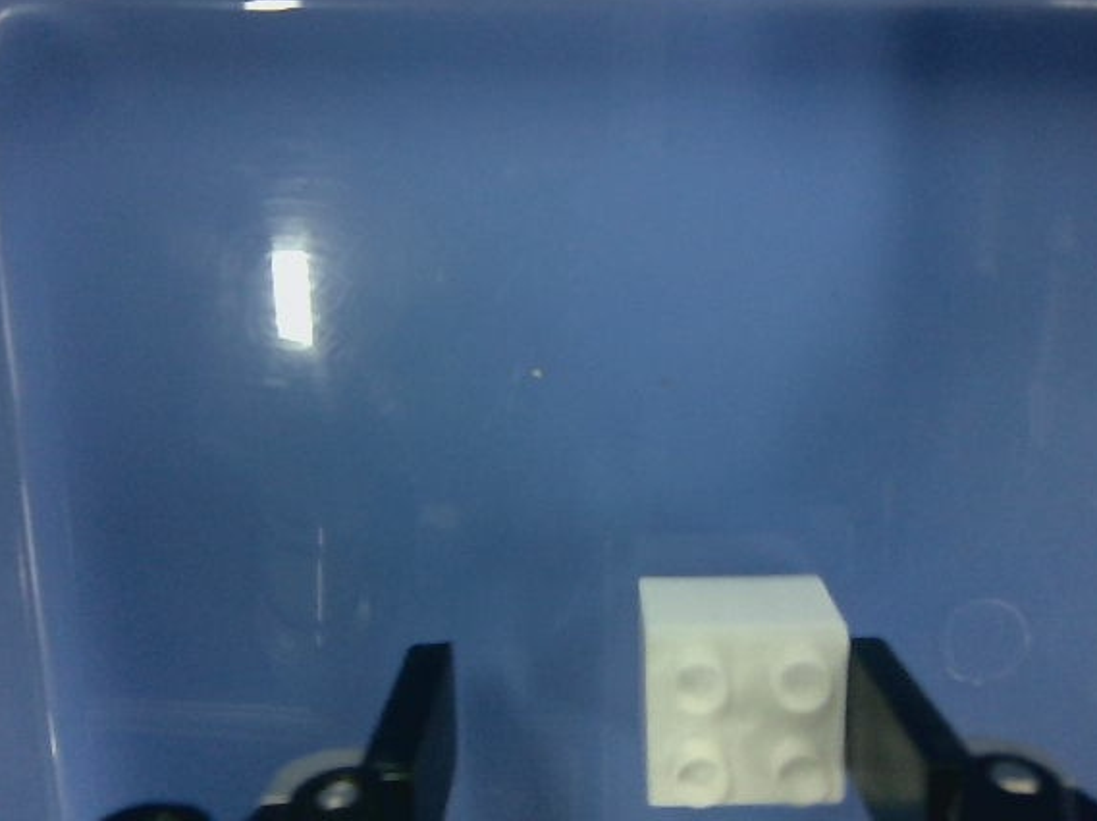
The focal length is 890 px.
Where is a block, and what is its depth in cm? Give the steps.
Pixel: (747, 652)
Endpoints: (644, 692), (844, 689)
Size in pixels = √((844 − 644)² + (692 − 689)²) = 200 px
True size ≈ 3.2 cm
Depth = focal length × true size / size in pixels = 890 × 3.2 / 200 = 14.2 cm
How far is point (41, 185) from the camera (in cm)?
15.0
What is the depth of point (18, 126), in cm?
14.8
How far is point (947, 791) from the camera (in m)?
0.111
